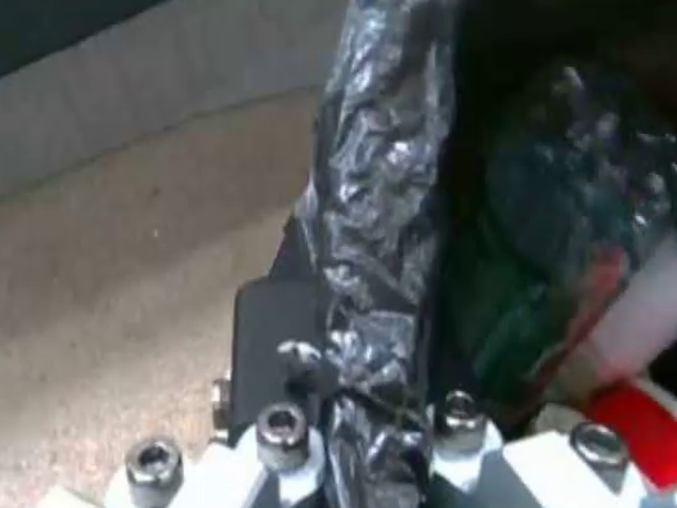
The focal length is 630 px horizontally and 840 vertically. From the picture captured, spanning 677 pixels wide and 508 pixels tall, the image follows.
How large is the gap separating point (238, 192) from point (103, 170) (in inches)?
6.35

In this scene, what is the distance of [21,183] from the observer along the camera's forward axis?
2.084ft

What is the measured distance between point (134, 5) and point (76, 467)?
0.27 m

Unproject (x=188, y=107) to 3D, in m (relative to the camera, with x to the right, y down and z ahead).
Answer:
(-0.160, -0.117, 0.653)

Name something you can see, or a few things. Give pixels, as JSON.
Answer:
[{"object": "bag liner", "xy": [367, 229]}]

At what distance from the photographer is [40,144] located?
0.62 metres

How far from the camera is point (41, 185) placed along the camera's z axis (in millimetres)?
643

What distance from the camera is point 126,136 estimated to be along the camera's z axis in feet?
2.14

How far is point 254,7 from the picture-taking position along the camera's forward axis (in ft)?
1.98

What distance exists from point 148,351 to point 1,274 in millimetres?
193

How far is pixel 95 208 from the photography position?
0.62 meters

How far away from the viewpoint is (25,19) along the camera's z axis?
0.40 meters

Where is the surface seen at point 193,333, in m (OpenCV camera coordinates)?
(-0.125, 0.052, 0.524)

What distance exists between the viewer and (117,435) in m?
0.48

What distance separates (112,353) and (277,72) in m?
0.28
